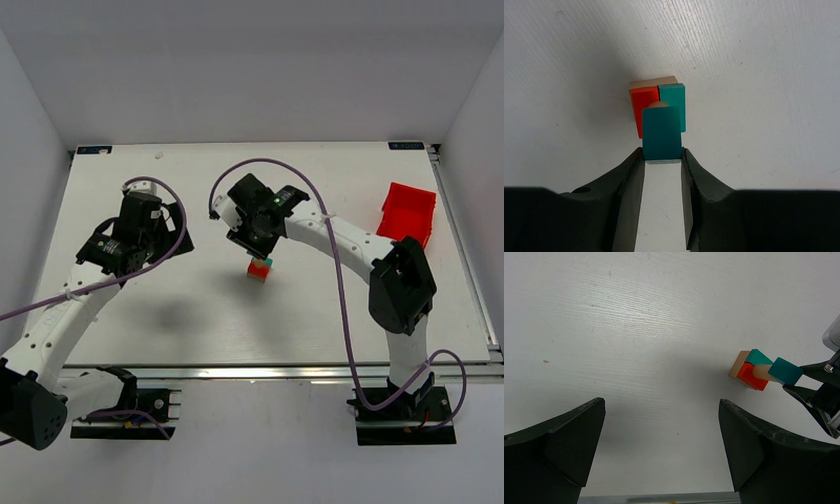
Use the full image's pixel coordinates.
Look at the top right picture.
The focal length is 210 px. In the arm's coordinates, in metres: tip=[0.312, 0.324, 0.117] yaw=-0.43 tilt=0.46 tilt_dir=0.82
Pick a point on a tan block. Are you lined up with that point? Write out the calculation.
Tan block: pixel (653, 80)
Spot straight below the gripper: (663, 152)
Gap right in the picture ~ 0.000 m
Gap up in the picture ~ 0.031 m
Picture right, in the arm's axes = (cos(yaw), sin(yaw)) = (cos(-0.43), sin(-0.43)) = (0.909, -0.417)
Picture up, in the arm's axes = (-sin(yaw), cos(yaw)) = (0.417, 0.909)
Move = gap right * picture right + gap up * picture up = 0.000 * (0.909, -0.417) + 0.031 * (0.417, 0.909) = (0.013, 0.028) m
Goal = tip + move = (0.312, 0.324) + (0.013, 0.028) = (0.325, 0.352) m
Length of the move = sqrt(0.013**2 + 0.028**2) = 0.031 m
Lined up (within 0.02 m)? 0.031 >= 0.02, so no
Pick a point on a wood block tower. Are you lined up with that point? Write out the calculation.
Wood block tower: pixel (653, 94)
Spot straight below the gripper: (663, 152)
Gap right in the picture ~ -0.002 m
Gap up in the picture ~ 0.024 m
Picture right, in the arm's axes = (cos(yaw), sin(yaw)) = (cos(-0.43), sin(-0.43)) = (0.909, -0.417)
Picture up, in the arm's axes = (-sin(yaw), cos(yaw)) = (0.417, 0.909)
Move = gap right * picture right + gap up * picture up = -0.002 * (0.909, -0.417) + 0.024 * (0.417, 0.909) = (0.008, 0.023) m
Goal = tip + move = (0.312, 0.324) + (0.008, 0.023) = (0.320, 0.347) m
Length of the move = sqrt(0.008**2 + 0.023**2) = 0.024 m
Lined up (within 0.02 m)? 0.024 >= 0.02, so no
